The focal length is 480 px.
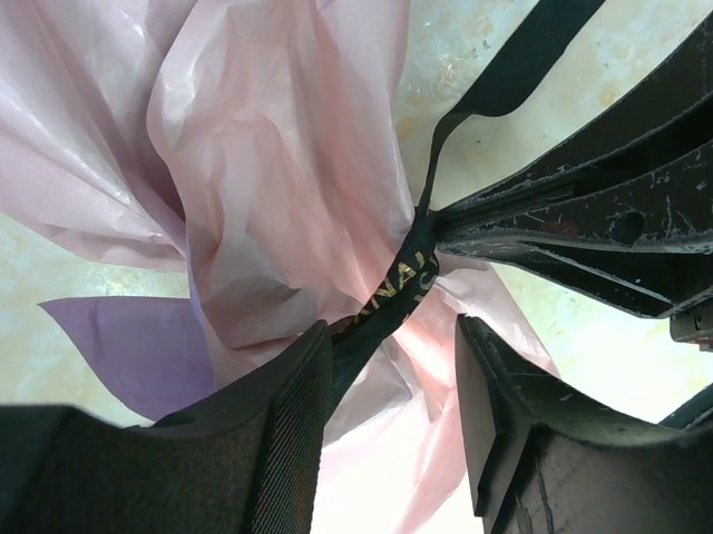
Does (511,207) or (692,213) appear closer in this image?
(692,213)

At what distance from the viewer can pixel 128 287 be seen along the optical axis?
22.7cm

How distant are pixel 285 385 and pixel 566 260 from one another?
96 mm

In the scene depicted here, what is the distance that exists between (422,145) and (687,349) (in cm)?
22.1

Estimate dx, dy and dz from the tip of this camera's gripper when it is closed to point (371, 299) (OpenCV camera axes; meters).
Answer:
(-0.008, -0.009, 0.008)

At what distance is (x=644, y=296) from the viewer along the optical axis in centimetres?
14.0

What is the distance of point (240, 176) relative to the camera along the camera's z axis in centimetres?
14.5

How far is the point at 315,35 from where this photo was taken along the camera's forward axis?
5.66 inches

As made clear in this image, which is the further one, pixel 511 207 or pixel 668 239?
pixel 511 207

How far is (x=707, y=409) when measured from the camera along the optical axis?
1.008ft

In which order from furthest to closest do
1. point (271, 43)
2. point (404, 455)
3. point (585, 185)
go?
point (404, 455), point (271, 43), point (585, 185)

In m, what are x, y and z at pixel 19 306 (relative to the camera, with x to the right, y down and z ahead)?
(-0.146, 0.017, 0.222)

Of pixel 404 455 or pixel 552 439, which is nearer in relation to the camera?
pixel 552 439

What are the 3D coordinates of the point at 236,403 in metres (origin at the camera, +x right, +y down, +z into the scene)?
(-0.020, 0.023, 0.084)

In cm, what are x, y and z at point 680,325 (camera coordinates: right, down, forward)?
(9.9, 1.8, 13.9)

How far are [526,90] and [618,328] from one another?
0.499 feet

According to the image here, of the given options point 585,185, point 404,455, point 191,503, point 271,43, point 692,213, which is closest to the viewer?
point 191,503

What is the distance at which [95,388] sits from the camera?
0.24m

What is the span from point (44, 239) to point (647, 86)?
23.1 centimetres

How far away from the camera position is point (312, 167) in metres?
0.17

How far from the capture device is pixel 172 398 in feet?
0.43

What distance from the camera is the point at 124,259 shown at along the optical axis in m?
0.17

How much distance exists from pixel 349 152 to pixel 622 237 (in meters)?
0.09

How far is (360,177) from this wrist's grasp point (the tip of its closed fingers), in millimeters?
51

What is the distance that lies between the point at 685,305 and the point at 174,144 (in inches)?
5.85

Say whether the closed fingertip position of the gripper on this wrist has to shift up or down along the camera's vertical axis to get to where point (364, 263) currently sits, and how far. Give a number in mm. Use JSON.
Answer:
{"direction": "up", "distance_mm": 21}

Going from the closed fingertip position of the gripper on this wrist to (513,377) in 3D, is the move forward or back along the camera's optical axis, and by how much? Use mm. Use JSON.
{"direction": "back", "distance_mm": 56}
